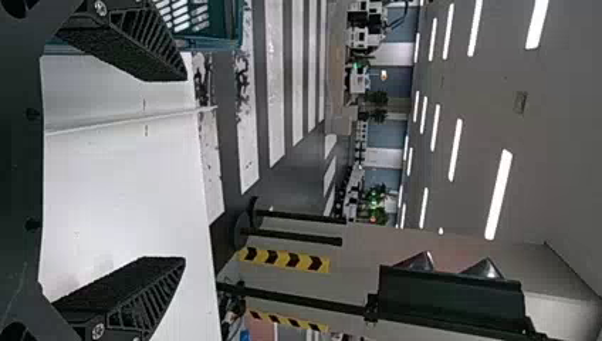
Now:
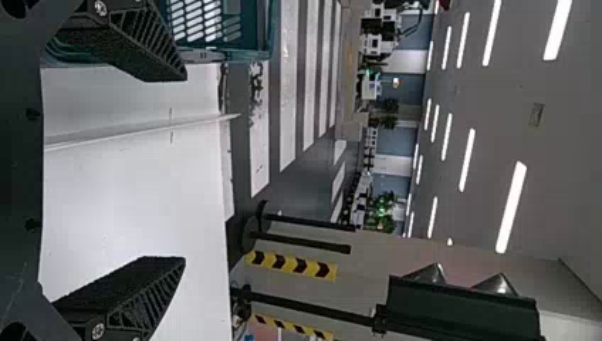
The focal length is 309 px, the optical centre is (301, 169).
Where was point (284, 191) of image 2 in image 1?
[275, 186]
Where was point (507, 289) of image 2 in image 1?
[494, 273]
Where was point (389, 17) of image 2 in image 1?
[375, 10]
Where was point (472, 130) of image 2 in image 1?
[459, 120]
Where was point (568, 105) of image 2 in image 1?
[550, 93]
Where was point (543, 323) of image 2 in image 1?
[527, 304]
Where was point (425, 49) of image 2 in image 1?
[411, 41]
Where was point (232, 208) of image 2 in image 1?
[222, 205]
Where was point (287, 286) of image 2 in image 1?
[280, 280]
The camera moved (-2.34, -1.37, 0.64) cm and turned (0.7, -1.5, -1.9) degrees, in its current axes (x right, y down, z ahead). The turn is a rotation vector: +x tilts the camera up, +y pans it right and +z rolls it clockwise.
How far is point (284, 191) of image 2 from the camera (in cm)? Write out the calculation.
Same point in image 1: (275, 186)
Lens distortion: small
With the camera's turn undone = (275, 186) rotated by (-0.7, 1.5, 1.9) degrees = (283, 189)
Parallax in y = 189 - 191 = -2 px, too small to triangulate
Estimated depth ≈ 359.6 cm
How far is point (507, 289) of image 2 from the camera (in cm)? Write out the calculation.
Same point in image 1: (494, 273)
Lens distortion: small
With the camera's turn undone = (494, 273) rotated by (-0.7, 1.5, 1.9) degrees = (503, 286)
Parallax in x = 503 - 507 = -4 px, too small to triangulate
Estimated depth ≈ 168.2 cm
